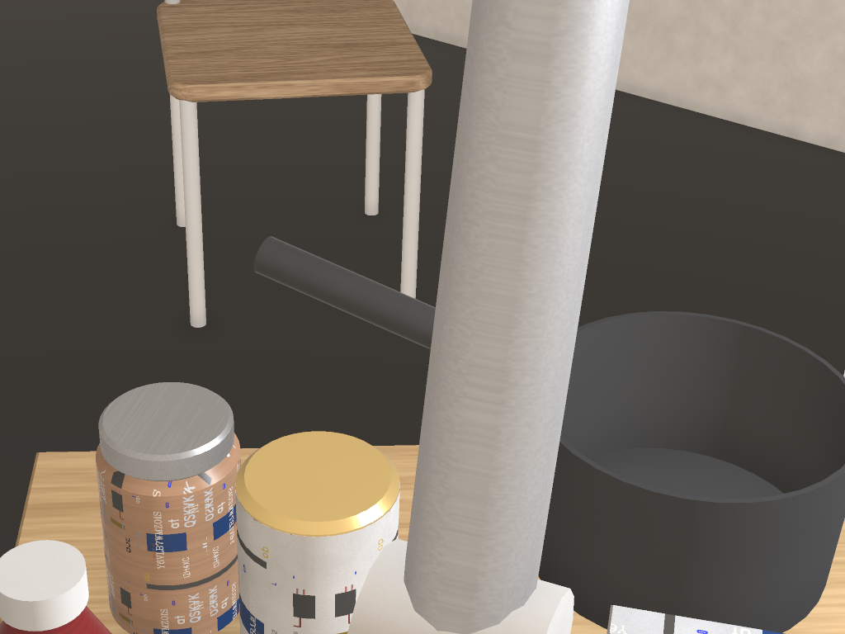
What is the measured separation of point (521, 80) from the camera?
422mm

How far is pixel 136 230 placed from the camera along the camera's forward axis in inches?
114.19

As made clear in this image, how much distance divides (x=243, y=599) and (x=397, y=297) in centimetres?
19.5

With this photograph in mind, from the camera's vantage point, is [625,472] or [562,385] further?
[625,472]

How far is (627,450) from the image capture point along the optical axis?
863 mm

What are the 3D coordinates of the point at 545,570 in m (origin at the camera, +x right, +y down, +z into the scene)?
(0.064, 0.131, 0.761)

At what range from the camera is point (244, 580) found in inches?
26.33

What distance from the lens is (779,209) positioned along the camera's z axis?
309.2 centimetres

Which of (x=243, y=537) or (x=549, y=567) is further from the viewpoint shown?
(x=549, y=567)

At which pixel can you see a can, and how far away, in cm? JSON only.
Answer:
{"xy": [311, 530], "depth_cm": 63.1}

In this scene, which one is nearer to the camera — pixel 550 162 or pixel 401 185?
pixel 550 162

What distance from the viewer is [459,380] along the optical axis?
46.0cm

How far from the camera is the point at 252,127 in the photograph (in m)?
3.336

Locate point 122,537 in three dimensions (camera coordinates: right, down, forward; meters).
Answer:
(-0.139, 0.102, 0.683)

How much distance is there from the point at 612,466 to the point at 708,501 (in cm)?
17.1

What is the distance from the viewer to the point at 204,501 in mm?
673

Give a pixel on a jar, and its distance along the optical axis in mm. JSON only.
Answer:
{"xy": [169, 508], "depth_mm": 668}

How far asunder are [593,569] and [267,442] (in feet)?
5.362

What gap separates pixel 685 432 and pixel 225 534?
0.977 ft
